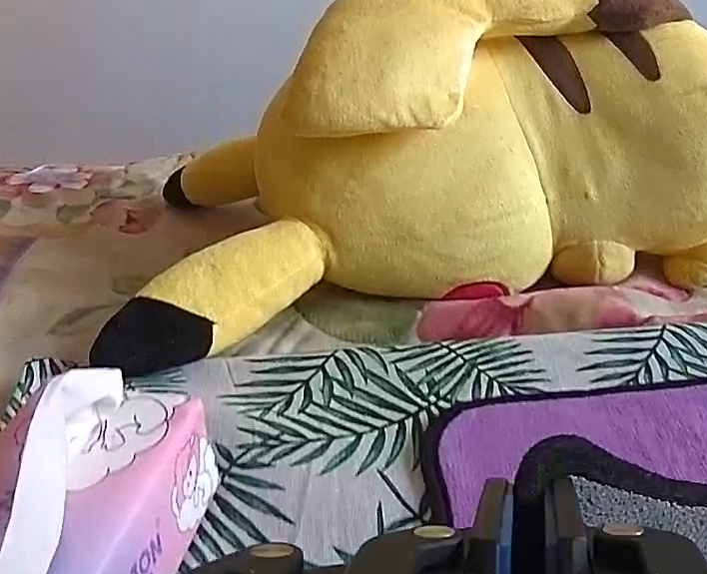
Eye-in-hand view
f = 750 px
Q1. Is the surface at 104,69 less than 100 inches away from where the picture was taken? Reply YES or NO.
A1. YES.

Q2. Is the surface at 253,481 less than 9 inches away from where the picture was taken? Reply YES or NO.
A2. NO.

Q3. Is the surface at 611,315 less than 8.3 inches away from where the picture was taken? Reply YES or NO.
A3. NO.

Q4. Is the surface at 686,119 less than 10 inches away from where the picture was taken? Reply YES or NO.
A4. NO.

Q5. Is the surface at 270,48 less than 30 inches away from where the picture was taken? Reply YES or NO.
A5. NO.

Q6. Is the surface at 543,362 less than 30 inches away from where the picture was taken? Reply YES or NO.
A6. YES.

